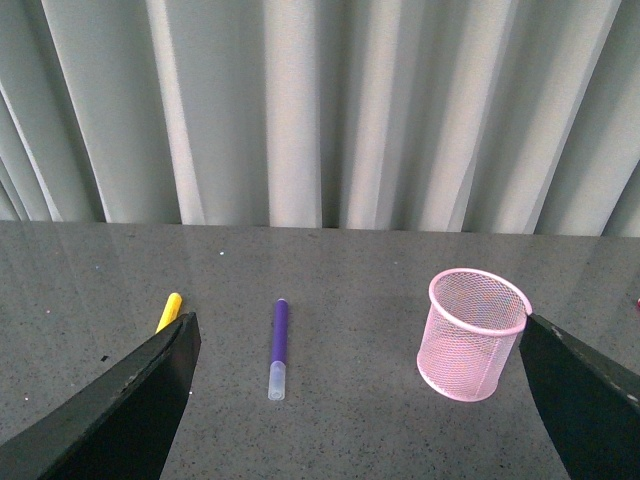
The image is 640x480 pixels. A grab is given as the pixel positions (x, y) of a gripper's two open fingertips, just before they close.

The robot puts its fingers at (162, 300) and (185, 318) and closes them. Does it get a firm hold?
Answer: Yes

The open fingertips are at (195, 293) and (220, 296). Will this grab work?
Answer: No

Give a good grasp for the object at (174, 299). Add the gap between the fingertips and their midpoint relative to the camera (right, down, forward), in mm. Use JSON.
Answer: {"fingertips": [[158, 312], [186, 312]], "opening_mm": 33, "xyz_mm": [-173, 78, 467]}

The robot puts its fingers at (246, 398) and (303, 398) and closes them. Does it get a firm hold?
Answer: No

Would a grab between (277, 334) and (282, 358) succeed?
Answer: No

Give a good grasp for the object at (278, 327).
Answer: [[263, 346], [296, 345]]

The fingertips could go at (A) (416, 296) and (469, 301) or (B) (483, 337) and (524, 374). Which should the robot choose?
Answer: B

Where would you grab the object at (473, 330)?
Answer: [[415, 324], [517, 355]]

